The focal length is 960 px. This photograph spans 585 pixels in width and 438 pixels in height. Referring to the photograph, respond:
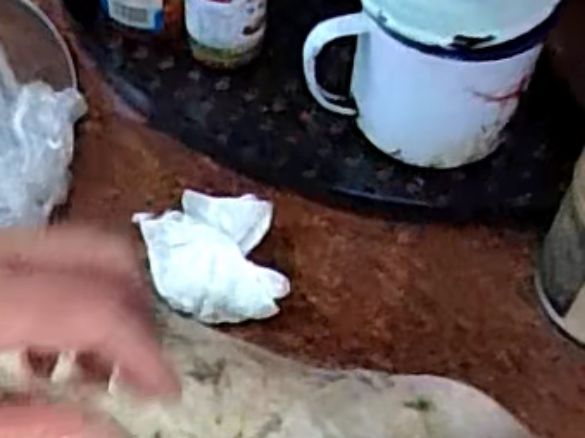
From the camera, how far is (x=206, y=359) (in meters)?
0.39

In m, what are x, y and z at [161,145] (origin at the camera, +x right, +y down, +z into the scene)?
(-0.073, -0.041, 0.535)

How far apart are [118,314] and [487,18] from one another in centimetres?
25.7

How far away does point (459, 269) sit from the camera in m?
0.49

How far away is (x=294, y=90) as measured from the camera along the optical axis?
1.843 feet

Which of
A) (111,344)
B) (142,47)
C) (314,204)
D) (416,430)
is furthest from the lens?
(142,47)

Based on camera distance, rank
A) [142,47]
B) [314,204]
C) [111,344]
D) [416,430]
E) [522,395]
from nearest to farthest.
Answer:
[111,344]
[416,430]
[522,395]
[314,204]
[142,47]

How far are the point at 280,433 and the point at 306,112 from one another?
226 millimetres

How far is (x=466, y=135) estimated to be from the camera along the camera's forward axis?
1.673 feet

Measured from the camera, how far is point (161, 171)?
1.719 ft

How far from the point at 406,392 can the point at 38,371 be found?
163mm

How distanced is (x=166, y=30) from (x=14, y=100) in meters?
0.11

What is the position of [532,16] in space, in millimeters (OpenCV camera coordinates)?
(110, -93, 457)

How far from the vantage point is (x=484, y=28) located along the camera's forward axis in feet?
1.49

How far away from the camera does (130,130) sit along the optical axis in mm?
544

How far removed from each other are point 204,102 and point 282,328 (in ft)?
0.52

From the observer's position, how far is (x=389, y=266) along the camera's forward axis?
0.49 metres

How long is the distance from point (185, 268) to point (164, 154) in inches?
3.42

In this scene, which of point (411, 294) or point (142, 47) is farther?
point (142, 47)

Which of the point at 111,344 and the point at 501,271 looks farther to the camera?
the point at 501,271

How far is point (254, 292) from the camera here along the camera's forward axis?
46.2cm

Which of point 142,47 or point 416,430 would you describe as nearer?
point 416,430

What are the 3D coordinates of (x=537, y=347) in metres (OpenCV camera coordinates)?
(0.118, 0.062, 0.472)
